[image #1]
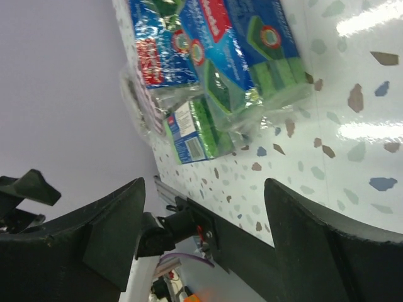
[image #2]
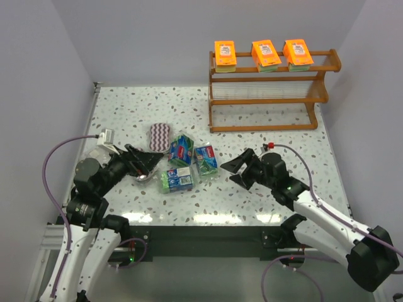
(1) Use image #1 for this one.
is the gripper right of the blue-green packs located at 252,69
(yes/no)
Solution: no
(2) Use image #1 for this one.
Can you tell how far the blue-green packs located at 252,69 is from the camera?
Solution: 18.8 cm
